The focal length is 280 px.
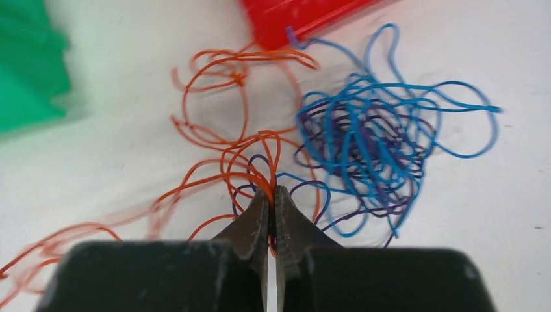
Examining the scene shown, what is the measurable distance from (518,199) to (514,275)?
5.2 cm

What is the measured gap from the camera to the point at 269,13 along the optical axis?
0.475 feet

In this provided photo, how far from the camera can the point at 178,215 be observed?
205mm

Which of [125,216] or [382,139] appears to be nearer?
[382,139]

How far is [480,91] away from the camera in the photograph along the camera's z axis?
0.598 feet

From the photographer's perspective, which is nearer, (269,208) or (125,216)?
(269,208)

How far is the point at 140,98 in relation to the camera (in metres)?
0.204

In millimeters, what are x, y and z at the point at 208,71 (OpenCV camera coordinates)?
(-45, -60, 198)

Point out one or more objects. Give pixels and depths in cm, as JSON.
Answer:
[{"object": "red bin", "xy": [306, 16], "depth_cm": 15.4}]

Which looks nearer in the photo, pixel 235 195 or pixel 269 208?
pixel 269 208

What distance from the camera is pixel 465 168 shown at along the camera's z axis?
186 millimetres

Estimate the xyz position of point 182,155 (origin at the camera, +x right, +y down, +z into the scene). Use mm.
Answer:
(-66, 0, 203)

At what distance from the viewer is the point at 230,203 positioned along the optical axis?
0.661 ft

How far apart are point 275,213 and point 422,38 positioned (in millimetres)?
162

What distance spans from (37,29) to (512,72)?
0.307 metres

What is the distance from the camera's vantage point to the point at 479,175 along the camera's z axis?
0.607 ft

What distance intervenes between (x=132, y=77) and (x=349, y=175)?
0.556 ft

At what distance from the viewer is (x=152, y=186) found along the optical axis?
0.677 feet
